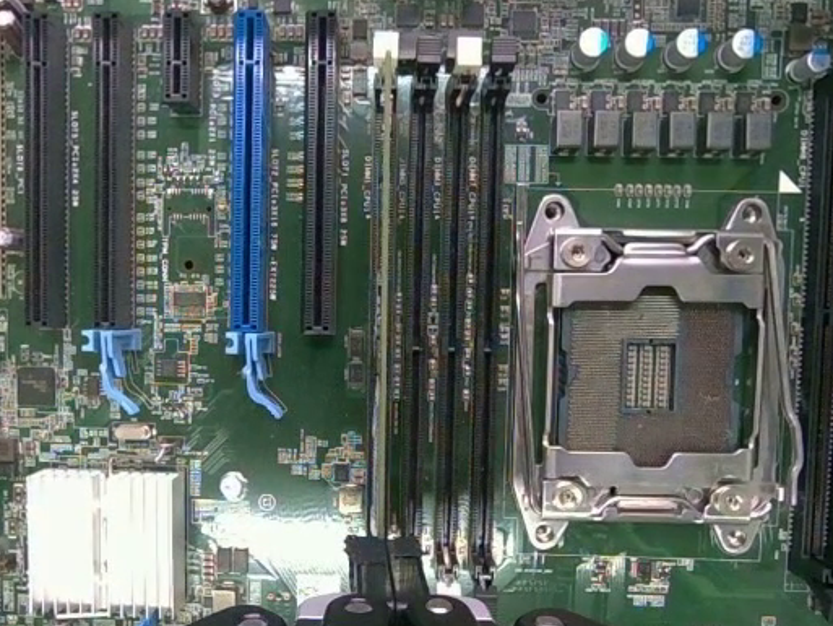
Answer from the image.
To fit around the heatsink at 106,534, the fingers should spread 4.5 cm.
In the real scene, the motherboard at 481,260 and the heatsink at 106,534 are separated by 13.4 cm, point to point.
